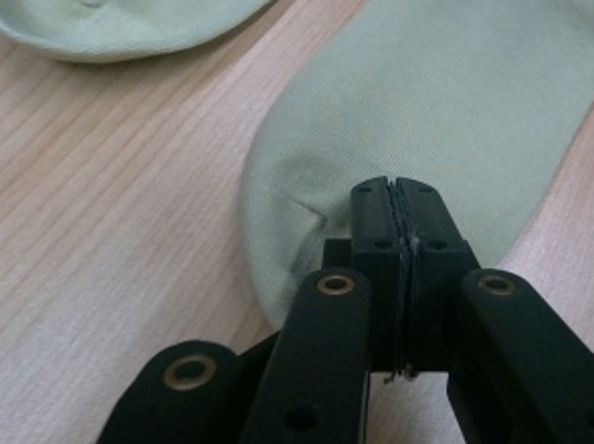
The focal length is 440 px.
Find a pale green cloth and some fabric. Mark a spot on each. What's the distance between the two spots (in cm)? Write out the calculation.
Pale green cloth: at (443, 95), depth ≈ 13.1 cm
Fabric: at (95, 11), depth ≈ 13.4 cm
Gap across the image ≈ 11.0 cm
Depth gap = 13.4 - 13.1 = 0.3 cm
Total distance = √(gap across the image² + depth gap²) = √(11.0² + 0.3²) = 11.0 cm
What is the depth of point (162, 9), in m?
0.138
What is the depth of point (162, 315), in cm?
10.2
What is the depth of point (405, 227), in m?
0.086
